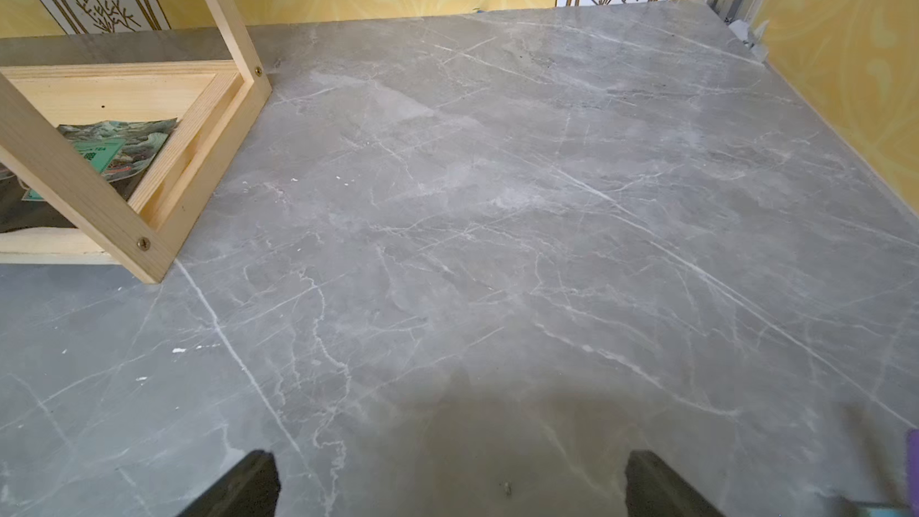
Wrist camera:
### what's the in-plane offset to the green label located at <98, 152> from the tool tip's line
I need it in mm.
left by 216 millimetres and up by 39 millimetres

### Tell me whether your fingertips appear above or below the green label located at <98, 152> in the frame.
below

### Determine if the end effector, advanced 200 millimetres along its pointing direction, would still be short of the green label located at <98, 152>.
no

